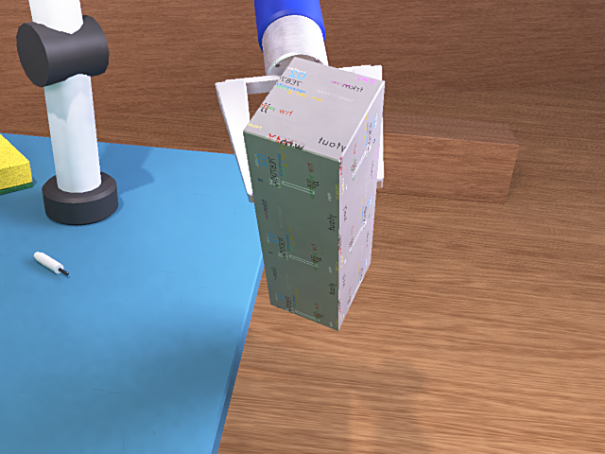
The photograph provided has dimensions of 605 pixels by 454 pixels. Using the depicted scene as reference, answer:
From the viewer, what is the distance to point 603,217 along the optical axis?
2595mm

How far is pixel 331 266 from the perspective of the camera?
1.530 ft

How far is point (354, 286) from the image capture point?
0.542m

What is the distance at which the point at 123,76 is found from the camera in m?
3.119

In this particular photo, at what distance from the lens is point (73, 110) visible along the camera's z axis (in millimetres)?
691

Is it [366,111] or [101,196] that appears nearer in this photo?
[366,111]

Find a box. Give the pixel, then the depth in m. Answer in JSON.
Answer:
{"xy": [316, 186], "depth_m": 0.401}

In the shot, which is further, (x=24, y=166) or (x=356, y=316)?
(x=356, y=316)

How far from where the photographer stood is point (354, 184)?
1.391 ft

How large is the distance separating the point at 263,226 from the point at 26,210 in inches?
16.59

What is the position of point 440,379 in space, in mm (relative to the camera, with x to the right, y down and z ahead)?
(363, 403, 1730)

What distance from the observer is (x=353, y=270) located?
516 millimetres

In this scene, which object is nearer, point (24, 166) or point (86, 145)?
point (86, 145)

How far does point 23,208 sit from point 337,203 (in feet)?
1.658

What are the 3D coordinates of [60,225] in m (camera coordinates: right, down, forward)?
(-0.273, -0.002, 0.741)

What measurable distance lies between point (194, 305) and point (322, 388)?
43.68 inches

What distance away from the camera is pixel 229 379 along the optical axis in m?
0.547

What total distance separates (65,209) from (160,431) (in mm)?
332
